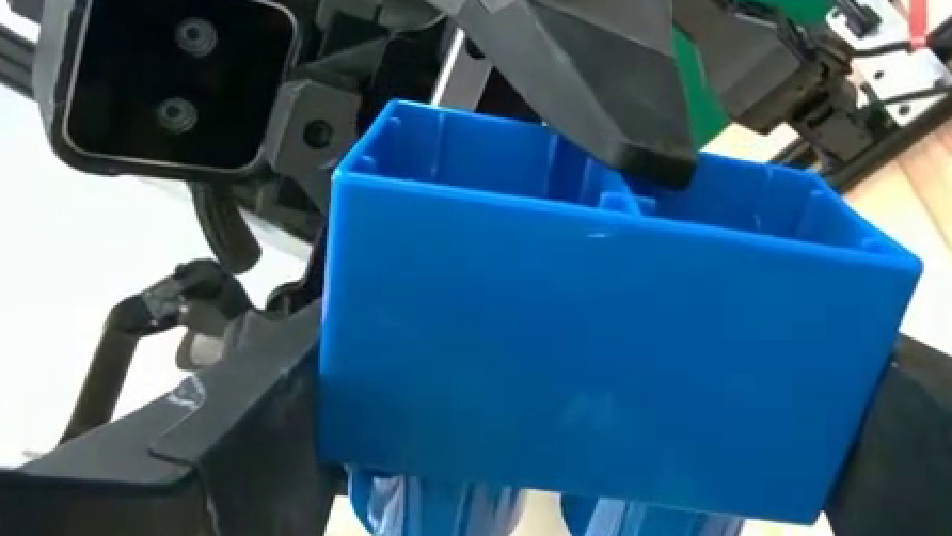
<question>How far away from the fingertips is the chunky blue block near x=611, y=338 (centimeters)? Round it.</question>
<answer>Estimated at 3 cm.</answer>
